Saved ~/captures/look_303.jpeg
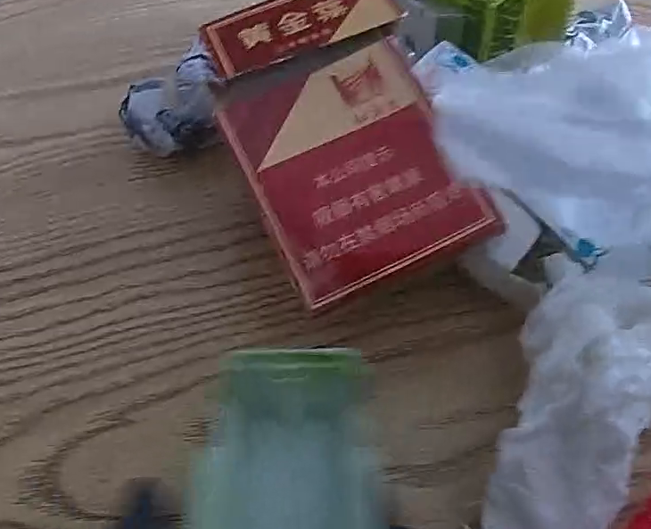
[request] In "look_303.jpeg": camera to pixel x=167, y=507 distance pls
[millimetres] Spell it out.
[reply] one hundred nineteen millimetres
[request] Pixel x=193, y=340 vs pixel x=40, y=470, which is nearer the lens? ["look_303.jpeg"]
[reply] pixel x=40, y=470
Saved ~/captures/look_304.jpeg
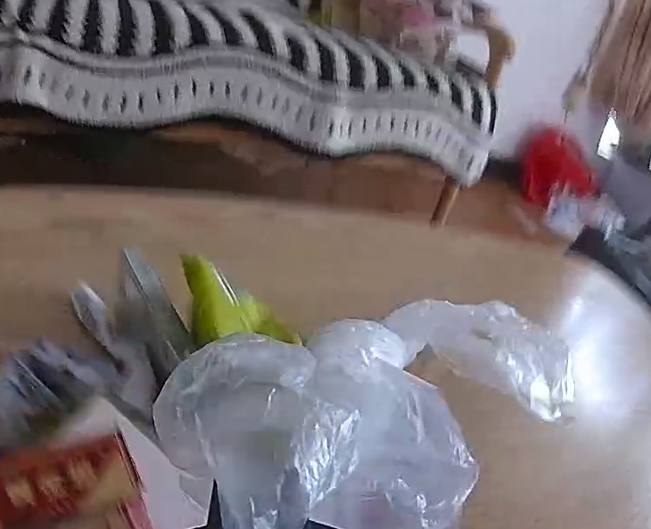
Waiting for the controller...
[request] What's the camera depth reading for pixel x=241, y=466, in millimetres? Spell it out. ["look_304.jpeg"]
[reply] one hundred seven millimetres
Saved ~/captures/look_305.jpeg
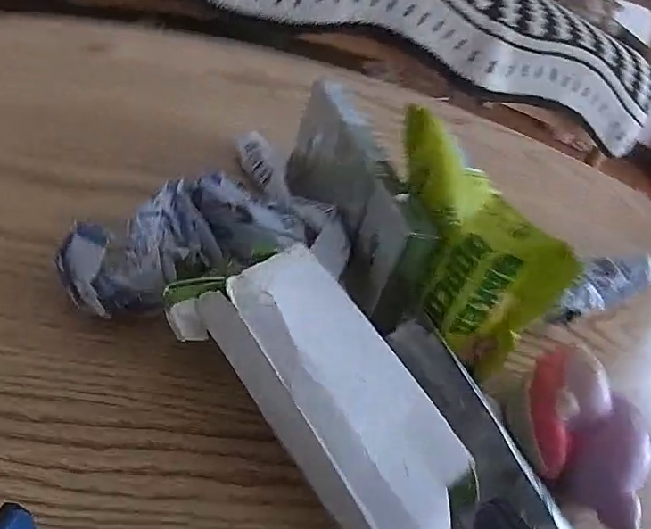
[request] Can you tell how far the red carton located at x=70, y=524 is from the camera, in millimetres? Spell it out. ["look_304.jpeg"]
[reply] one hundred fifty millimetres
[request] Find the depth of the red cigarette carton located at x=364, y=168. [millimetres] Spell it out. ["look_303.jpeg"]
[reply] one hundred forty-one millimetres
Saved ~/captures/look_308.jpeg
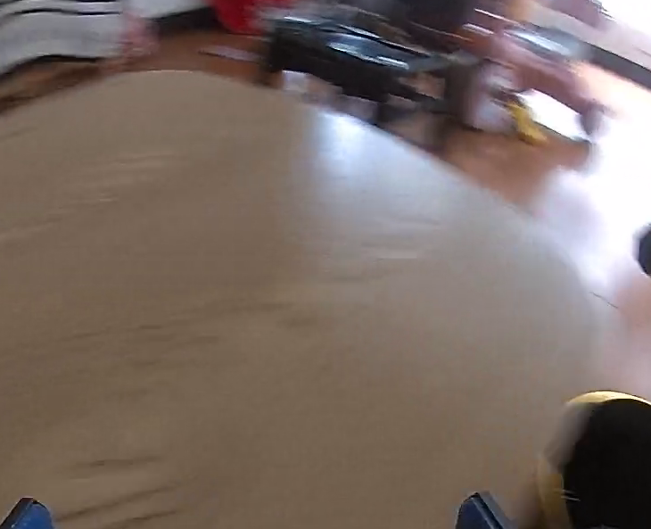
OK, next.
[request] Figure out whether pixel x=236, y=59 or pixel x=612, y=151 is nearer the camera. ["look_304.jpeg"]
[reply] pixel x=236, y=59
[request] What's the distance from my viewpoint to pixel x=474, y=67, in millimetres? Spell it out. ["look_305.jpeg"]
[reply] nine hundred fifty-eight millimetres
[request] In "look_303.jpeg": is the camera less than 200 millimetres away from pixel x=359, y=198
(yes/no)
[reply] yes
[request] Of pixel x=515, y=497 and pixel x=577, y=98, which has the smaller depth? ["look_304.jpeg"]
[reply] pixel x=515, y=497
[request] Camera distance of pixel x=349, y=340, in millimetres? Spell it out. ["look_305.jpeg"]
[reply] one hundred fifty-six millimetres
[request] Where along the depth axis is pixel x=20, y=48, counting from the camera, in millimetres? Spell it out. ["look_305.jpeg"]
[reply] two hundred eighty-seven millimetres
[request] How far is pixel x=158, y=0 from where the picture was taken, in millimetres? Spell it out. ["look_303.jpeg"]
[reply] three hundred one millimetres
